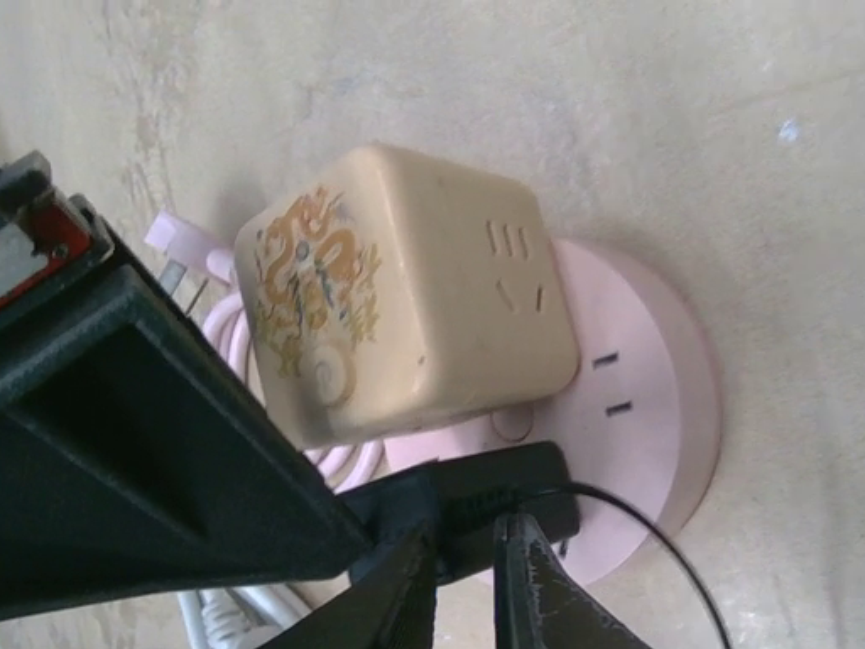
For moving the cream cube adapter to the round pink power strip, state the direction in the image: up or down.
down

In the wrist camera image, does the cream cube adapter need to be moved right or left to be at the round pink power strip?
right

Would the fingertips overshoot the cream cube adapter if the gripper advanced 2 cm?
No.

